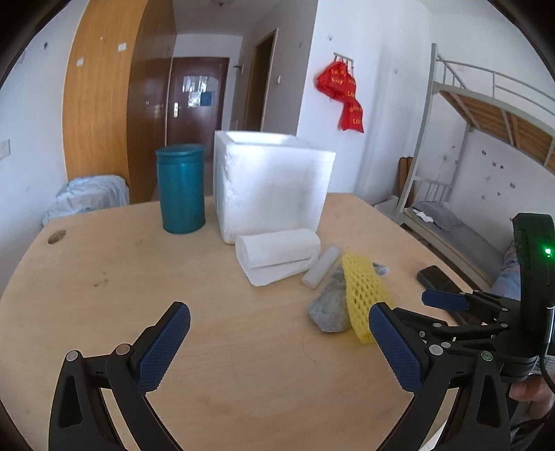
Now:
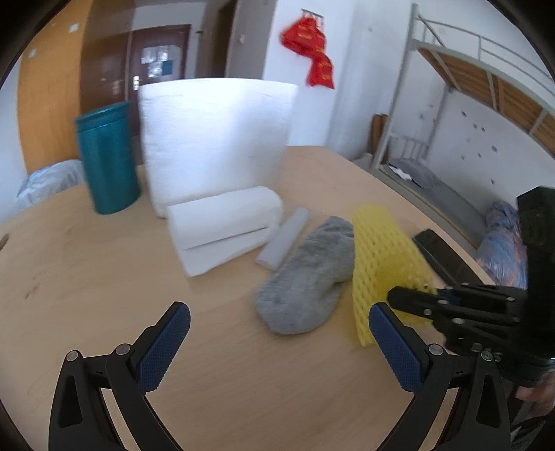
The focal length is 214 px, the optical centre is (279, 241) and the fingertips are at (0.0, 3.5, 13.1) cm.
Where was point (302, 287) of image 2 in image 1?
[338, 302]
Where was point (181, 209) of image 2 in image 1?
[249, 240]
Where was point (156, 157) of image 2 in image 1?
[232, 198]
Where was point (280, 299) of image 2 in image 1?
[325, 310]
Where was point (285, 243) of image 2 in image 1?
[321, 270]
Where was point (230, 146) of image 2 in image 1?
[285, 196]
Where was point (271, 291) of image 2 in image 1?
[318, 305]
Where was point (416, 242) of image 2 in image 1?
[420, 276]
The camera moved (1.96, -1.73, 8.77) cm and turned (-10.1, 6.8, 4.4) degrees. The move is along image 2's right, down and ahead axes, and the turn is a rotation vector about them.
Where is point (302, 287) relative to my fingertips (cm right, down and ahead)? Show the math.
Match in image 1: (338, 302)
Lens distortion: small
With the camera's turn undone = (338, 302) rotated by (10.1, -6.8, -4.4) degrees = (313, 258)
Disparity in y = 258 - 287 = -29 px
Pixels from centre = 258 - 241 = 17 px
Depth = (focal length * move down - pixels from centre * move ahead) / disparity = (214 * (-1.73) - 17 * 8.77) / (-29) = (-370.22 - 149.09) / (-29) = -519.31 / (-29) = 17.9 cm
Right of the camera ≈ 2.0 cm
Down from the camera ≈ 4.0 cm
Offset = (right, down, depth) - fingertips = (2.0, 4.0, 17.9) - (0.0, 3.5, 13.1) = (2.0, 0.5, 4.8) cm
Between the fingers? no
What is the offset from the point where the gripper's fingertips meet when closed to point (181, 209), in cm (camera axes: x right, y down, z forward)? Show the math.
Match in image 1: (249, 240)
Lens distortion: too large to triangulate
Depth ≈ 19.0 cm
Right of the camera ≈ -9.4 cm
Down from the camera ≈ -3.1 cm
Offset = (right, down, depth) - fingertips = (-9.4, -3.1, 19.0) - (0.0, 3.5, 13.1) = (-9.4, -6.6, 5.9) cm
Between the fingers? no
